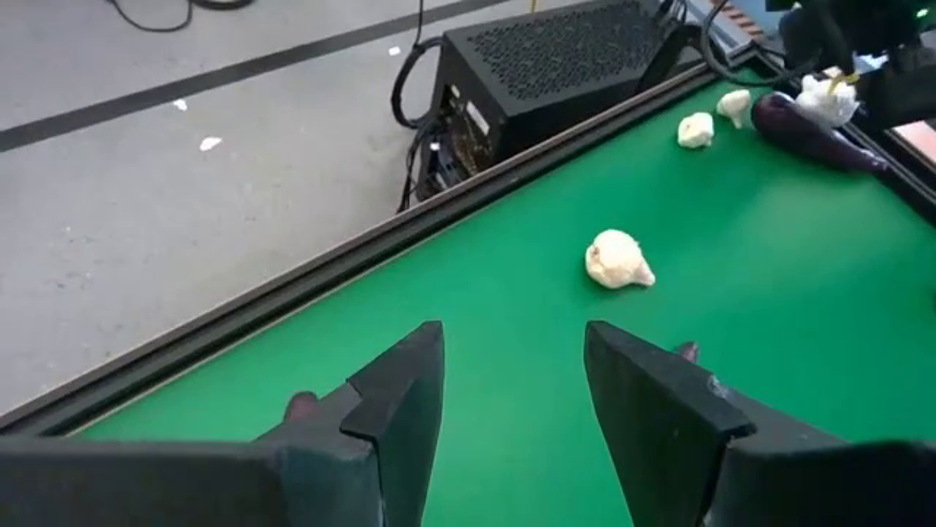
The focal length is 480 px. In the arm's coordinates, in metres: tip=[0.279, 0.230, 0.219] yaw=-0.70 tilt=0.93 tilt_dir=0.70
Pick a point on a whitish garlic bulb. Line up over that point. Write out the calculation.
Whitish garlic bulb: pixel (616, 264)
Where the gripper would land: (408, 483)
Gap right in the image ≈ 0.145 m
Gap up in the image ≈ 0.156 m
Image right, in the arm's axes = (cos(yaw), sin(yaw)) = (cos(-0.70), sin(-0.70)) = (0.765, -0.644)
Image up, in the arm's axes = (-sin(yaw), cos(yaw)) = (0.644, 0.765)
Move = gap right × image right + gap up × image up = 0.145 × (0.765, -0.644) + 0.156 × (0.644, 0.765) = (0.211, 0.026) m
Goal = tip + move = (0.279, 0.230) + (0.211, 0.026) = (0.490, 0.256) m
Distance to move = √(0.211² + 0.026²) = 0.213 m
Already lined up (within 0.02 m)? 0.213 ≥ 0.02, so no
